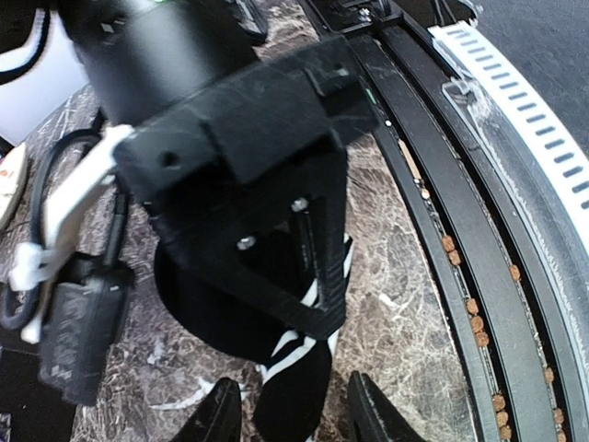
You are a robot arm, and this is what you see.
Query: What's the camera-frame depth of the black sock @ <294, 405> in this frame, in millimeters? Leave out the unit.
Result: 122
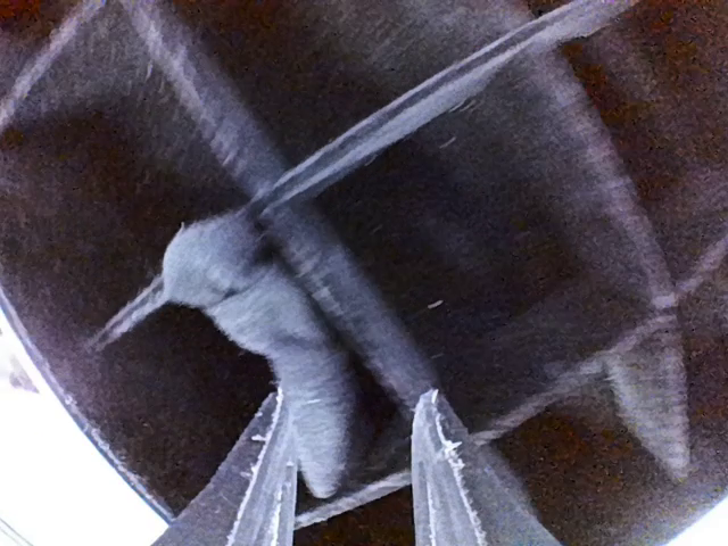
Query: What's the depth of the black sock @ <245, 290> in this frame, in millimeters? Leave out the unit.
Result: 98
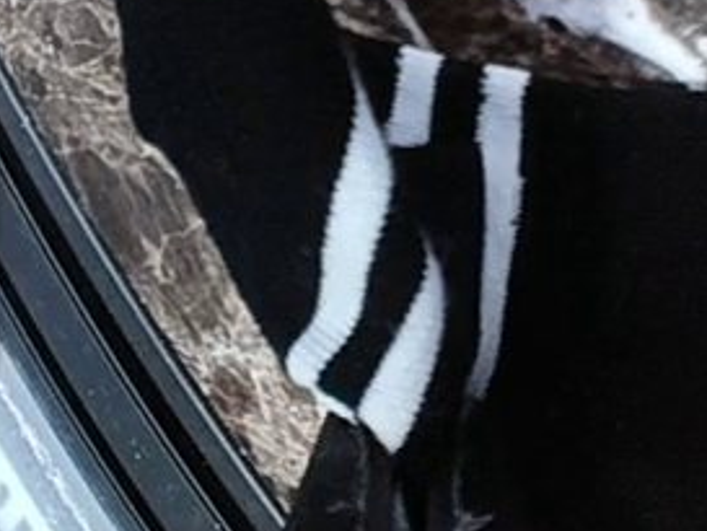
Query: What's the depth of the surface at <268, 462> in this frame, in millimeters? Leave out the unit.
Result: 142
